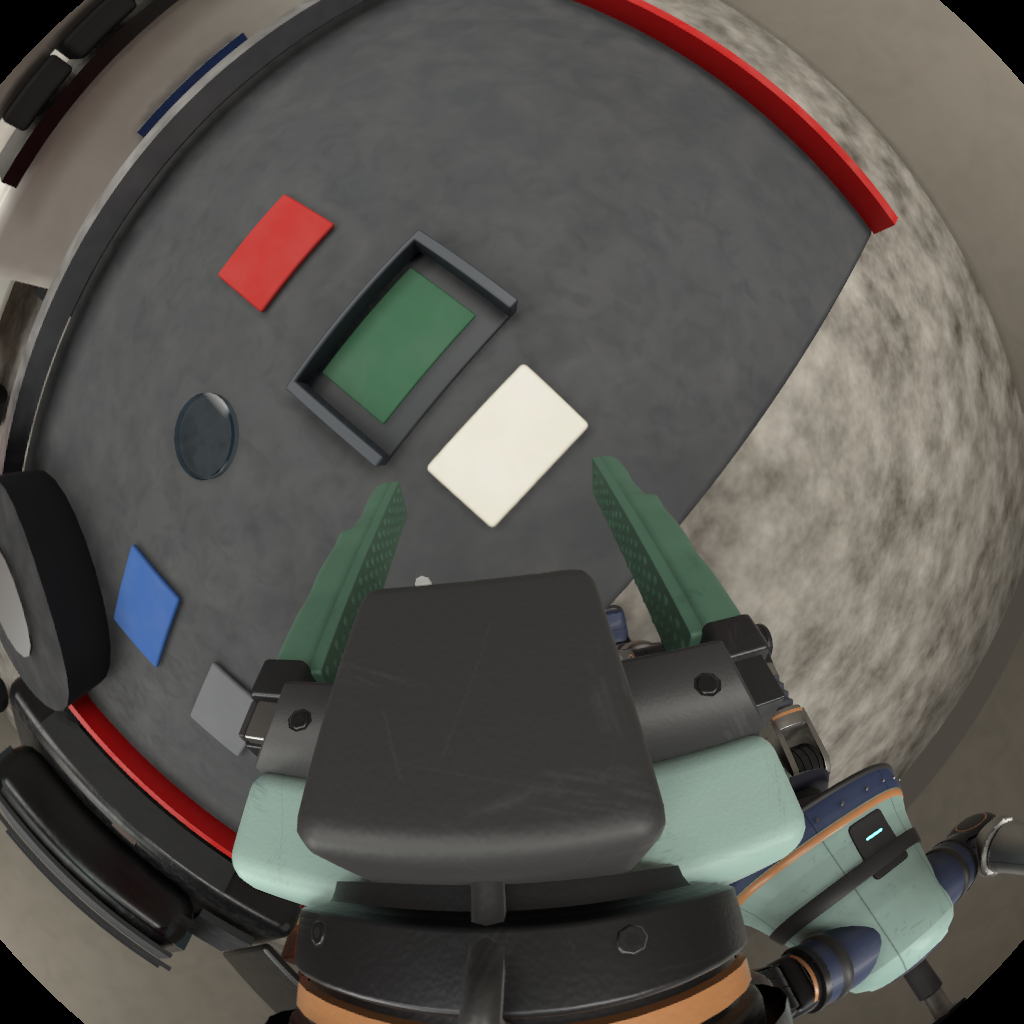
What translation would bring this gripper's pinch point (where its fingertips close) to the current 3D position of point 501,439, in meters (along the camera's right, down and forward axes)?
(-0.002, -0.043, 0.127)

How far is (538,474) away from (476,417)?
63mm

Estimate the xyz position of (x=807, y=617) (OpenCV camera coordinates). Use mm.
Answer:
(1282, 458, 1375)

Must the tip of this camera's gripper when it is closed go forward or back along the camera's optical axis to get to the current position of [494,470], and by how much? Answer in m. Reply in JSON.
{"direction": "forward", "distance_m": 0.131}

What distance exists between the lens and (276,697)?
6.8 centimetres

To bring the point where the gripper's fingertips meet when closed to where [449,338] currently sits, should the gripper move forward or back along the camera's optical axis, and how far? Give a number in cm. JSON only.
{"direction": "forward", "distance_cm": 11.3}

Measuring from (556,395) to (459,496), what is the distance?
4.16 inches

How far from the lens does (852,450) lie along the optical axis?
4.121 ft

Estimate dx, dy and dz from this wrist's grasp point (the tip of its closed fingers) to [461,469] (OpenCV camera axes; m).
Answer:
(-0.031, -0.021, 0.130)

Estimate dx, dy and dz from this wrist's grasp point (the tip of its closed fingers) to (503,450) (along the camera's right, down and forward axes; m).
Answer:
(0.000, -0.035, 0.129)

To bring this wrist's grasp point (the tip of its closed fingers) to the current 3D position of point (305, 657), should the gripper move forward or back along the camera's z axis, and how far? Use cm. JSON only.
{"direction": "back", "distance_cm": 8.8}

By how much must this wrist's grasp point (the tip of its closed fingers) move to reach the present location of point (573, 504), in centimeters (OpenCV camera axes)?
(5.5, 0.5, 14.6)

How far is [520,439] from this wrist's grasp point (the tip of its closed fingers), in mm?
135

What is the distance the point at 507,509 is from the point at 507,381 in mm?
97

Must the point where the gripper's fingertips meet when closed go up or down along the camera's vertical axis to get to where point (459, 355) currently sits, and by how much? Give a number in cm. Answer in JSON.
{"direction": "up", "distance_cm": 10.8}

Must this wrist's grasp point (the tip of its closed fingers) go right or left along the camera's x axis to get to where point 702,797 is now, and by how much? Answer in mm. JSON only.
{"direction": "right", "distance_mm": 31}

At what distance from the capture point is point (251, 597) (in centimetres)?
31.8

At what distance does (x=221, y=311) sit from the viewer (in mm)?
271

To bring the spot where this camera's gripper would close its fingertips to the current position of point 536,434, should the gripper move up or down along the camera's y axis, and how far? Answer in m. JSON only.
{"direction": "up", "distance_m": 0.047}

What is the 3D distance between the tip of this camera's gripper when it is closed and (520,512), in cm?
14.6
